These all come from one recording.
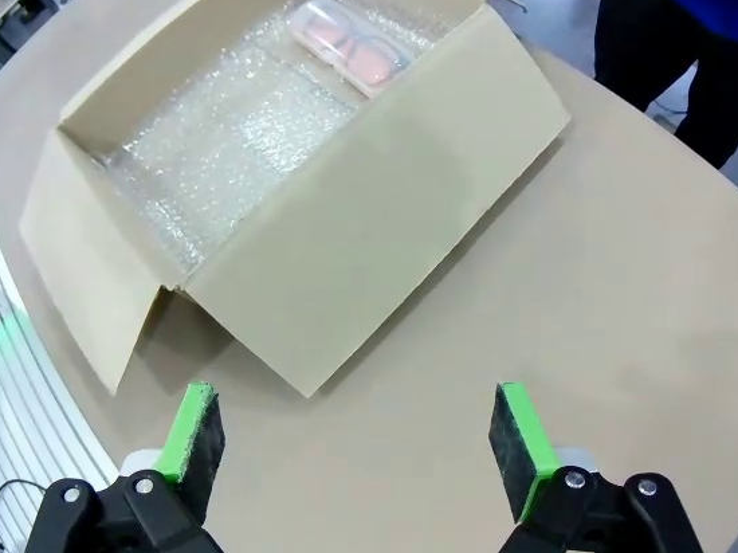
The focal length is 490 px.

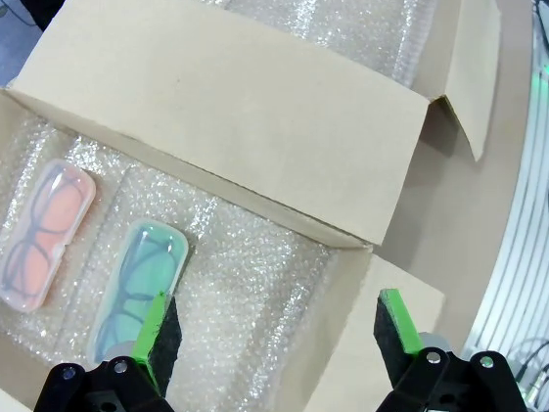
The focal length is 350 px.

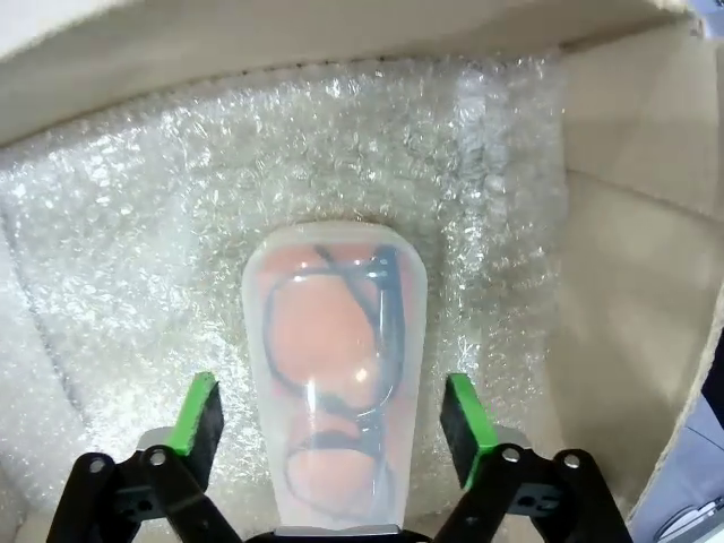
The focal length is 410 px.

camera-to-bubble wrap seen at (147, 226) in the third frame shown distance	13.7 cm
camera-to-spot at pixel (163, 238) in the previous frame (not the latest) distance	32.4 cm
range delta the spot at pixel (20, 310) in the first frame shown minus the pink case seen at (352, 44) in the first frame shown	19.2 cm
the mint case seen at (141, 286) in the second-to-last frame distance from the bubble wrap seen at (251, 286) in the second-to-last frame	10.8 cm
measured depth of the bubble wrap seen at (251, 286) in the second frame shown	34.3 cm
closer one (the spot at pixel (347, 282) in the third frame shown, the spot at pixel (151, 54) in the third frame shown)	The spot at pixel (151, 54) in the third frame shown
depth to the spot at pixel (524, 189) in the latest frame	12.9 cm
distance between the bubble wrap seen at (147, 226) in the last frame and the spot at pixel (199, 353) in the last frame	5.6 cm
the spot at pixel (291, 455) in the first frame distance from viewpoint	37.0 cm
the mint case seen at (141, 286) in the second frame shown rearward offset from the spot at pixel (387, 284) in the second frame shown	5.6 cm
